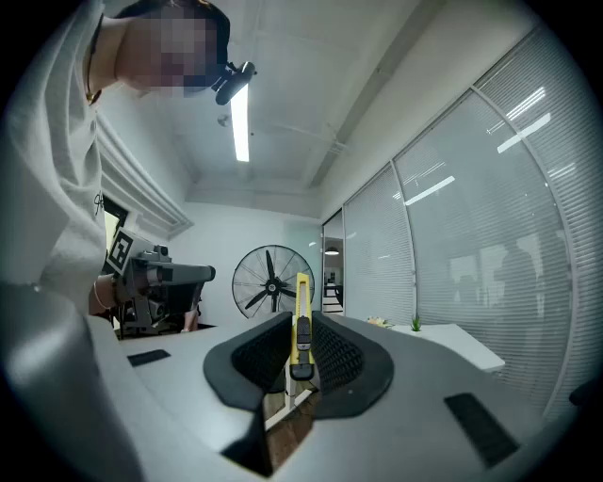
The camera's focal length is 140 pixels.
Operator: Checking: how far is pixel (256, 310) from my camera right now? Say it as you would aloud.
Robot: one hundred twenty-five centimetres
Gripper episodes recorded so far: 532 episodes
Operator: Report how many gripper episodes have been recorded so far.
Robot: 532 episodes
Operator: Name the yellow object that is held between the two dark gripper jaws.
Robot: a utility knife
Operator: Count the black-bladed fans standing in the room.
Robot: one fan
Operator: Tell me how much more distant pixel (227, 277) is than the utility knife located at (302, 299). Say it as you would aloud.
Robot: two hundred thirty-three centimetres
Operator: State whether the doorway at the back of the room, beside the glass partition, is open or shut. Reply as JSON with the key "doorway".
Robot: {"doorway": "open"}
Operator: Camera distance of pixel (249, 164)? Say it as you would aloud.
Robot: two hundred seventy-seven centimetres
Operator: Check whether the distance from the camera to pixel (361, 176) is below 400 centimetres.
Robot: yes
